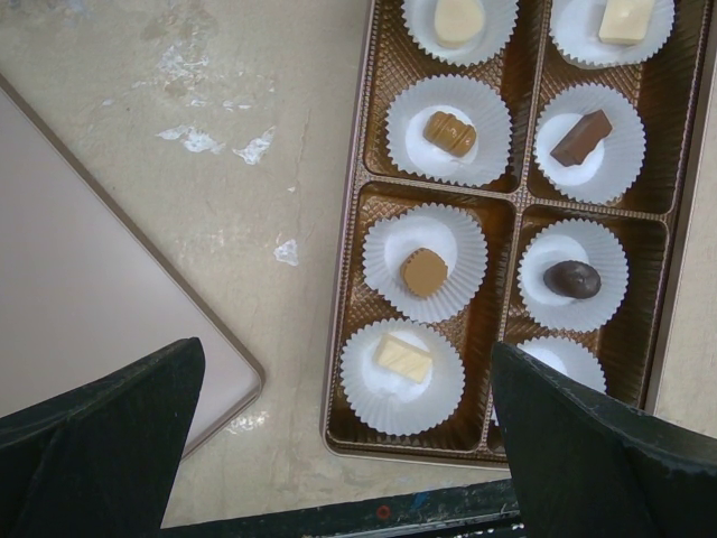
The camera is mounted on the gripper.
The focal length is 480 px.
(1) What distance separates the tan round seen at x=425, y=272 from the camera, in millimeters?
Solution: 308 mm from the camera.
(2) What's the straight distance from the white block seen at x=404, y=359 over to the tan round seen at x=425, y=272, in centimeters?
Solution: It's about 5.7 cm.
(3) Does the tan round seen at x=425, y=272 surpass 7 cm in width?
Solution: no
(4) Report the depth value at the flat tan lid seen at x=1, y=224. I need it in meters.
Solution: I'd say 0.306 m.
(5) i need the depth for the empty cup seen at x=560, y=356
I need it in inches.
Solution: The depth is 12.3 in.
